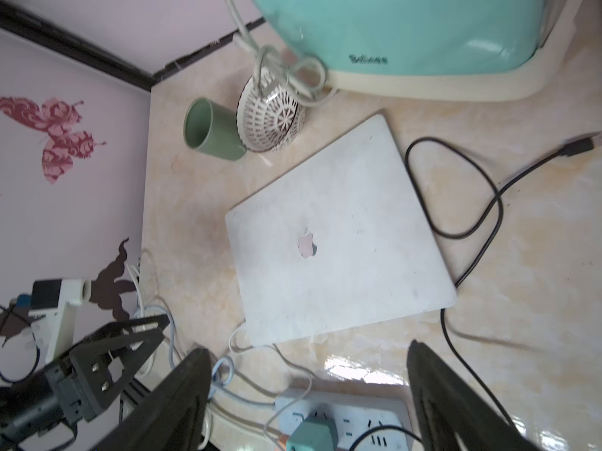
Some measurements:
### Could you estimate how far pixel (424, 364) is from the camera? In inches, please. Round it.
approx. 3 inches

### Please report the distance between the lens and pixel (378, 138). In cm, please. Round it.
approx. 30 centimeters

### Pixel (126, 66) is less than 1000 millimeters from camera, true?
yep

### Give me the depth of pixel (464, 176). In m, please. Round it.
approx. 0.26 meters

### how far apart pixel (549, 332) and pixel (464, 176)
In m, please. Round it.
approx. 0.15 meters

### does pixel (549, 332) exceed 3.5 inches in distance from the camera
yep

